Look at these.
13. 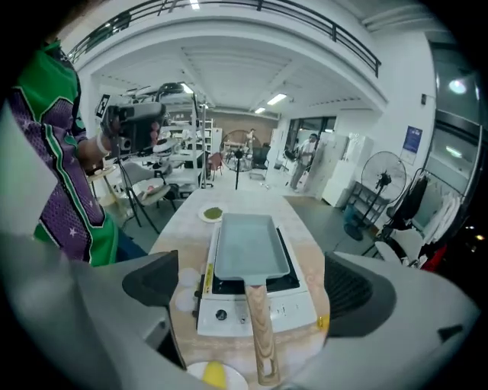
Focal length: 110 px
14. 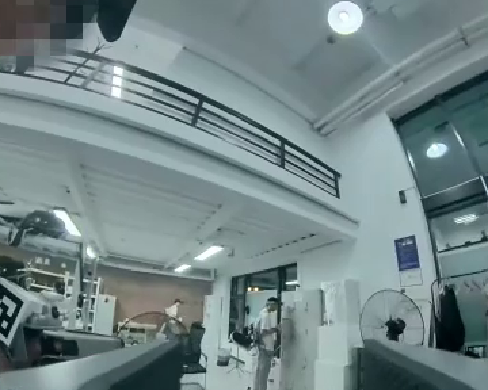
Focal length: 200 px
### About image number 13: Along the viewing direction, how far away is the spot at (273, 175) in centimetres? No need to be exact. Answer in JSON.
{"estimate_cm": 469}

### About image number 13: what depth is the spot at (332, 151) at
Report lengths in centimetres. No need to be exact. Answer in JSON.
{"estimate_cm": 242}

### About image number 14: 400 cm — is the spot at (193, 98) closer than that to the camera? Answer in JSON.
{"estimate": true}

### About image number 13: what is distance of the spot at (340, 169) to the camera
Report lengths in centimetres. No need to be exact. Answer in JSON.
{"estimate_cm": 218}

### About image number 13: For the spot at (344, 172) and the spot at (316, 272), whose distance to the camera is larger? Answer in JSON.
{"estimate": "spot at (344, 172)"}

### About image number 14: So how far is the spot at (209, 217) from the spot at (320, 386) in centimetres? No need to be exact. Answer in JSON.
{"estimate_cm": 315}

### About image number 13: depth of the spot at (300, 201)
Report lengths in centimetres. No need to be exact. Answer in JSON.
{"estimate_cm": 271}

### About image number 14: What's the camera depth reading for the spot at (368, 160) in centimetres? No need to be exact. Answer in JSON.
{"estimate_cm": 343}

